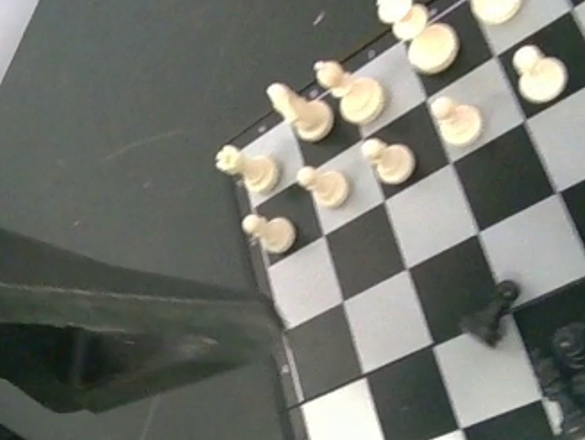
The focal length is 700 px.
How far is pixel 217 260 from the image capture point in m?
0.355

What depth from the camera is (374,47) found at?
31.2 centimetres

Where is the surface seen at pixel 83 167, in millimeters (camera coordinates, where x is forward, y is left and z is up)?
(452, 132, 33)

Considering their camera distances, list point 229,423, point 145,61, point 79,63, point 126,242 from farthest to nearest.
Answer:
point 79,63 > point 145,61 > point 126,242 > point 229,423

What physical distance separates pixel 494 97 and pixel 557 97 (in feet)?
0.079

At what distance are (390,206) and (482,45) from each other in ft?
0.237

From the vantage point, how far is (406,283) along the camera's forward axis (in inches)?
10.64

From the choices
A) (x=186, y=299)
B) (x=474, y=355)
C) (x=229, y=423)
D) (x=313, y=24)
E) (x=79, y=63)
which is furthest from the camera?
(x=79, y=63)

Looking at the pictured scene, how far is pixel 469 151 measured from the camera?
0.883 ft

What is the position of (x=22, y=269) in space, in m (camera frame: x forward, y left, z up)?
(0.136, 0.052, -0.010)

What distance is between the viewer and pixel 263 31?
381 mm

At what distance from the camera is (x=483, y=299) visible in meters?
0.249

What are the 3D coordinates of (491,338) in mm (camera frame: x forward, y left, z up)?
(235, -68, -41)

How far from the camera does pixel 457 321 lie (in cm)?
25.3

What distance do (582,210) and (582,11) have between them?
7.5 centimetres

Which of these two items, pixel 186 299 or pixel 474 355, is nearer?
pixel 186 299

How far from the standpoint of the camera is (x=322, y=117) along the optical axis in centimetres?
31.1

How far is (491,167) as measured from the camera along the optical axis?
262 mm

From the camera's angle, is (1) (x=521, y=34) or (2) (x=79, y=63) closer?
(1) (x=521, y=34)

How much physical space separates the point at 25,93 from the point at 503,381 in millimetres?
417

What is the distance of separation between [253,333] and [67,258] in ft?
0.130

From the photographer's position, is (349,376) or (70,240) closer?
(349,376)
